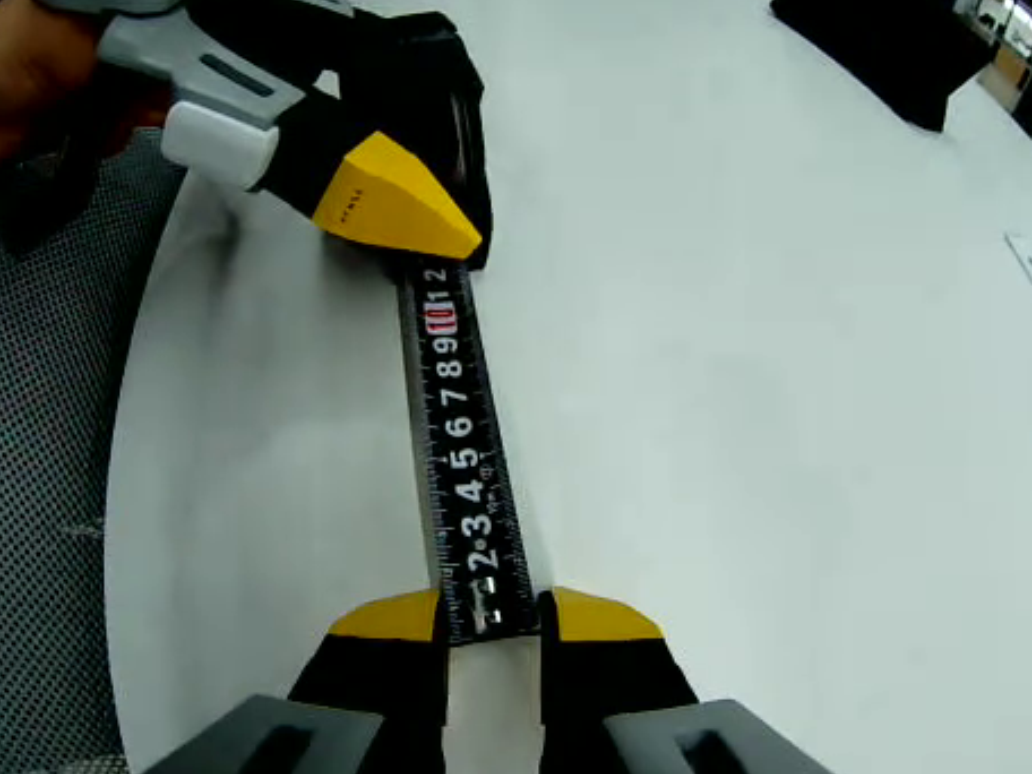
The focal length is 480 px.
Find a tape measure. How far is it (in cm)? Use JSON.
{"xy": [474, 530], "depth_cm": 11.3}
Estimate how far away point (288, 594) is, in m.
0.127
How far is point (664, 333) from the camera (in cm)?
16.7
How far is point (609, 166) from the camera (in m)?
0.214
